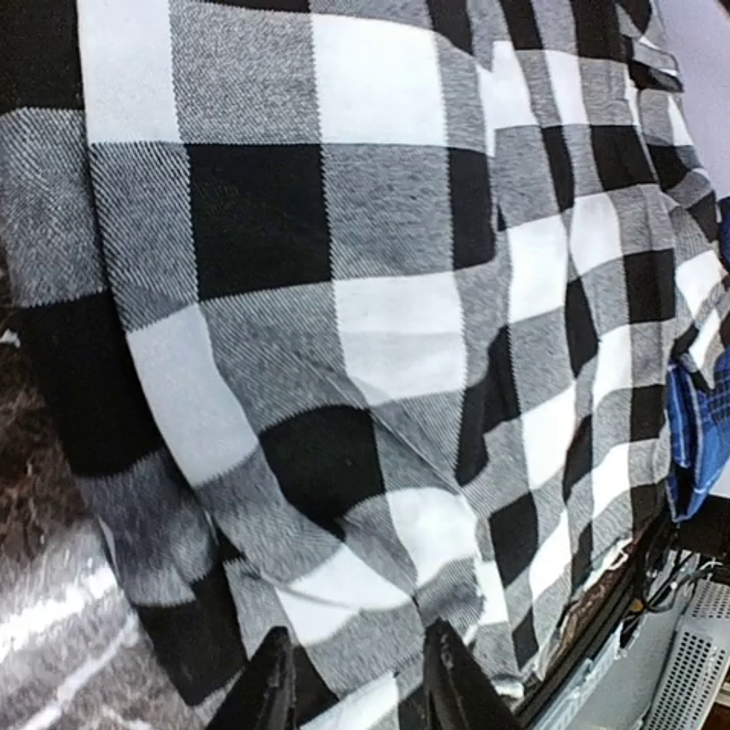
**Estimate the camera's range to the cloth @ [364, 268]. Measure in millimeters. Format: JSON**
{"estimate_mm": 138}

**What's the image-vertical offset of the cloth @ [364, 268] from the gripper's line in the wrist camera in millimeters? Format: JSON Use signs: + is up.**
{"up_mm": 55}

